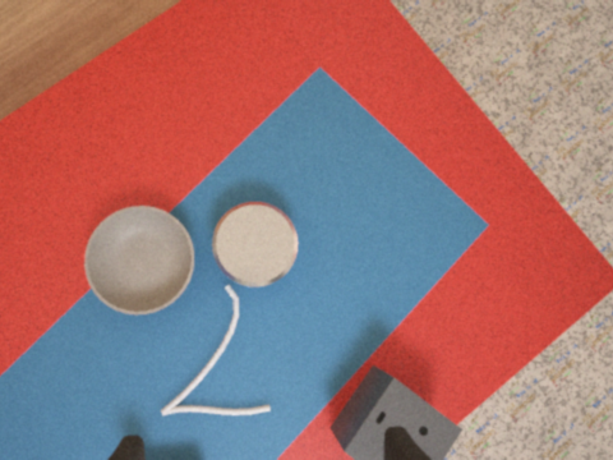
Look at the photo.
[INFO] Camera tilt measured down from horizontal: 79 degrees
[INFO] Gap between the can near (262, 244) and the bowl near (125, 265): 0.019 metres
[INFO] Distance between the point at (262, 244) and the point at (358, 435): 0.191 metres
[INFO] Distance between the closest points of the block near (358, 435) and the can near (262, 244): 0.131 metres
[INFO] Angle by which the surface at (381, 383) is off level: 89 degrees
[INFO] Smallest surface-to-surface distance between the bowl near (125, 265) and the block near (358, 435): 0.200 metres
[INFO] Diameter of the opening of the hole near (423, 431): 0.008 metres
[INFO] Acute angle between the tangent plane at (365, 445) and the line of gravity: 90 degrees
